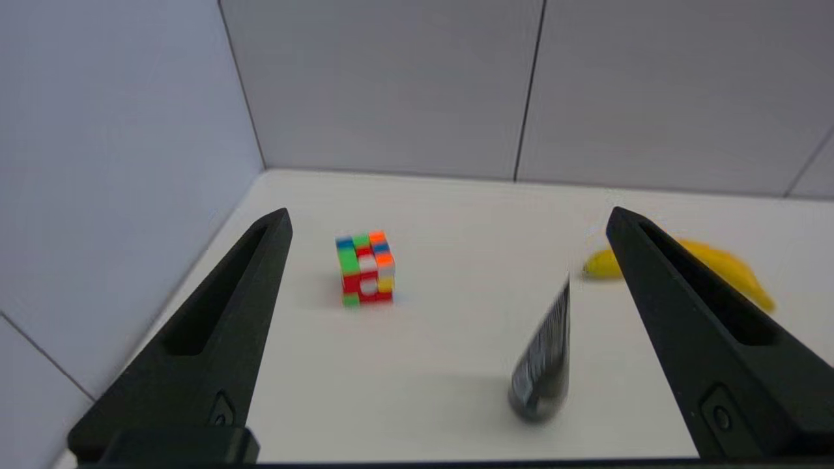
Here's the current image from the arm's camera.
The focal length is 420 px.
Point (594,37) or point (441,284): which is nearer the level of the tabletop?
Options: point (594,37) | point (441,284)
point (441,284)
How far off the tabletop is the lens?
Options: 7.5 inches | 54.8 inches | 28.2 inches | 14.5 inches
14.5 inches
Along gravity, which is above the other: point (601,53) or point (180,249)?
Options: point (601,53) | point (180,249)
point (601,53)
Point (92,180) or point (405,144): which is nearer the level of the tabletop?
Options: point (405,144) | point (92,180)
point (405,144)
